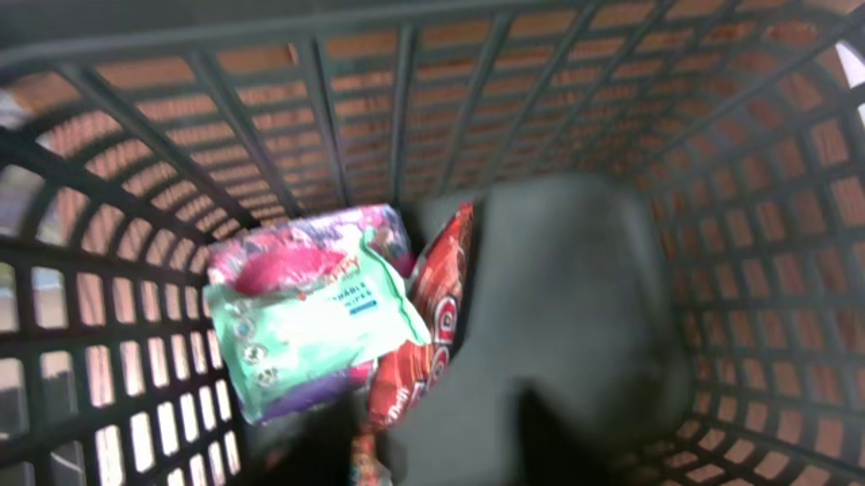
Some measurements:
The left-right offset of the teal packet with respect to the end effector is 0.078 meters to the left.
